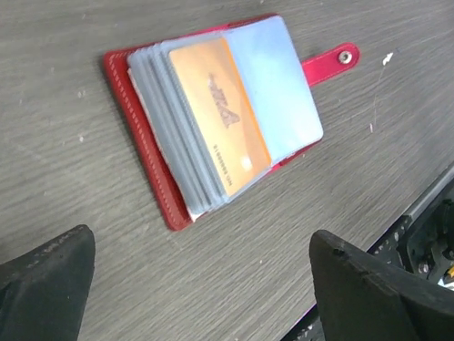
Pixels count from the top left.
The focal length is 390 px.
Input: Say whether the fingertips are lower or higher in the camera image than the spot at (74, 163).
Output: lower
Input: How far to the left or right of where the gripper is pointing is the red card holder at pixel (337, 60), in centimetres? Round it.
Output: 11 centimetres to the right
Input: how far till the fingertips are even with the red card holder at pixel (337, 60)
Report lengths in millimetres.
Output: 199 millimetres
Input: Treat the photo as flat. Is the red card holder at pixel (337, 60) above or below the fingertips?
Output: above
